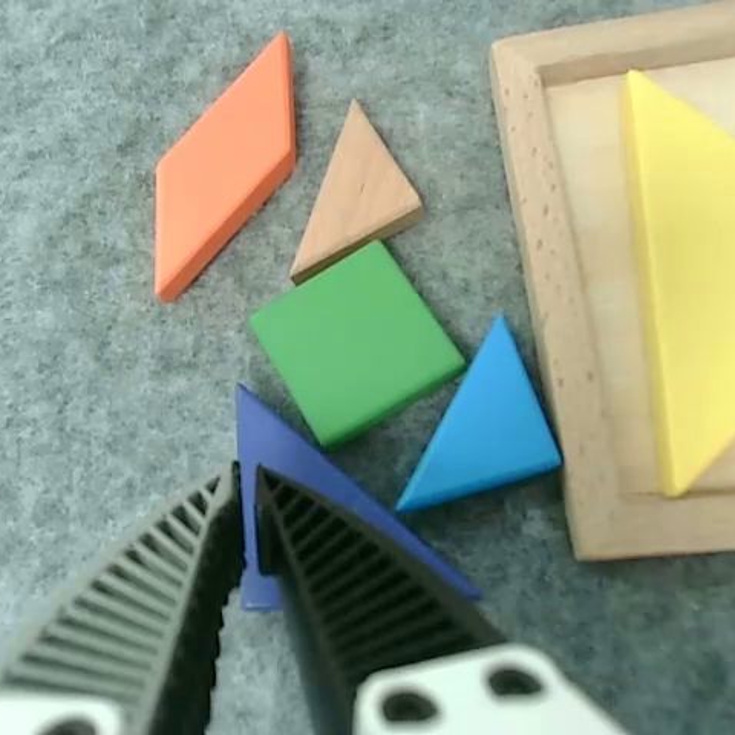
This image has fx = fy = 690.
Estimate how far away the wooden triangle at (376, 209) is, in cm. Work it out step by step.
Real size ≈ 2.3 cm
Endpoints: (320, 189), (412, 223)
Apparent size = √((412 − 320)² + (223 − 189)²) = 98 px
Depth = focal length × real size / apparent size = 690 × 2.3 / 98 = 16.2 cm
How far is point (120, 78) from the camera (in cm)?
18.8
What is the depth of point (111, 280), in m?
0.174
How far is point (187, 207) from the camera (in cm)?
17.0
